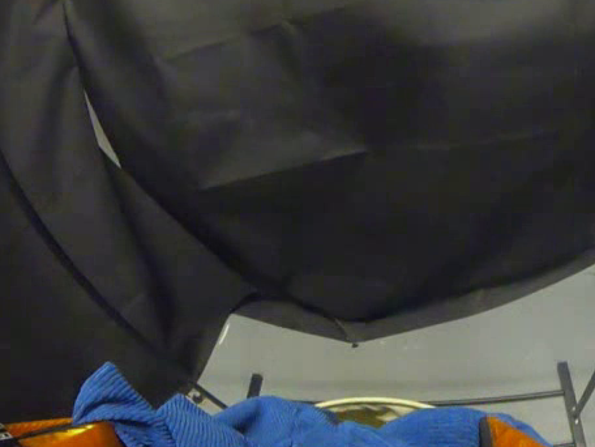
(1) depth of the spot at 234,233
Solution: The spot at 234,233 has a depth from the camera of 1.183 meters.
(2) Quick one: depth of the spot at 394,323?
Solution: The depth at the spot at 394,323 is 1.226 meters.
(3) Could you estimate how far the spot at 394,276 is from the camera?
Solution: Seen from the camera, the spot at 394,276 lies at a depth of 1.195 meters.
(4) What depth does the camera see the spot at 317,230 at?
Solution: The spot at 317,230 is at a depth of 1.137 meters.
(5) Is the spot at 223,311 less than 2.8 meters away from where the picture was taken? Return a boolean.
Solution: True
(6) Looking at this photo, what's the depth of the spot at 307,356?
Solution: From the viewpoint of this photo, the spot at 307,356 is 1.265 meters away.
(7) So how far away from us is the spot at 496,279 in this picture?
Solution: The distance from the camera to the spot at 496,279 is 1.152 meters.
